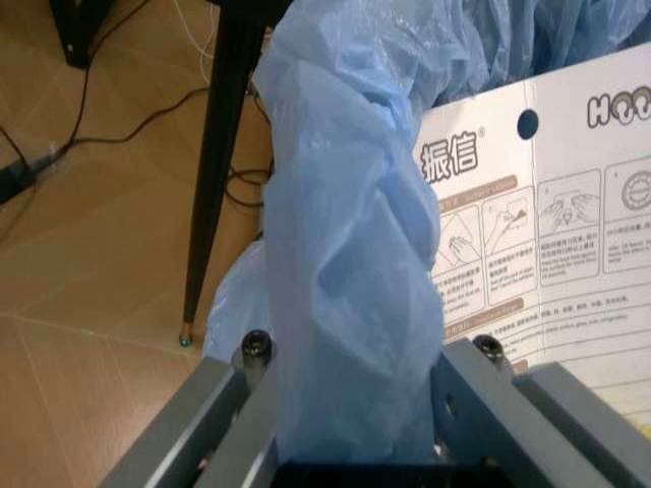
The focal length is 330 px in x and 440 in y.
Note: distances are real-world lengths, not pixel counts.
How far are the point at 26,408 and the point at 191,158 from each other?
64.3 centimetres

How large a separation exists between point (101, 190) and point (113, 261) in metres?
0.183

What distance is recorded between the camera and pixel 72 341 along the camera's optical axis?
0.788m

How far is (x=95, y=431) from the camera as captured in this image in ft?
2.411

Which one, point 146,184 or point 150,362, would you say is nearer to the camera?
point 150,362

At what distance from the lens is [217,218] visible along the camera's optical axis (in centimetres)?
58.6

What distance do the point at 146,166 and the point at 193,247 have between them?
55.0 cm

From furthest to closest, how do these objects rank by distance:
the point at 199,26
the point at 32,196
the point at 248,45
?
the point at 199,26 → the point at 32,196 → the point at 248,45

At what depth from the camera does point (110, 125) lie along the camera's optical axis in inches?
40.97

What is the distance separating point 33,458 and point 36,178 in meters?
0.553

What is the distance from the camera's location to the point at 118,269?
0.884 metres

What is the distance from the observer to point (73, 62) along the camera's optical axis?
1.063m

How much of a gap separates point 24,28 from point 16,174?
0.482 meters

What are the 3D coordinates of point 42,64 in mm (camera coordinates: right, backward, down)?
(-902, -1047, -449)

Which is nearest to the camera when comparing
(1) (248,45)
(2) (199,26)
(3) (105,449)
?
(1) (248,45)

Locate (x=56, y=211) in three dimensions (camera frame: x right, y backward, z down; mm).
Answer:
(-726, -890, -81)

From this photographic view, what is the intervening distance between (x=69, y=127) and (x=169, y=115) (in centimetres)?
28.4

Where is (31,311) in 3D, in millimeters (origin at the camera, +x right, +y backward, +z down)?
(-700, -785, 106)

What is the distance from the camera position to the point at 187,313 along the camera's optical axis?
76.6cm

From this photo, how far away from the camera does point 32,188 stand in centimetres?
89.3

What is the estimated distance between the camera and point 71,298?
823mm

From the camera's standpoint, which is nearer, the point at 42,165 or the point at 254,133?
the point at 42,165

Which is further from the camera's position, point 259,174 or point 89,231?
point 259,174
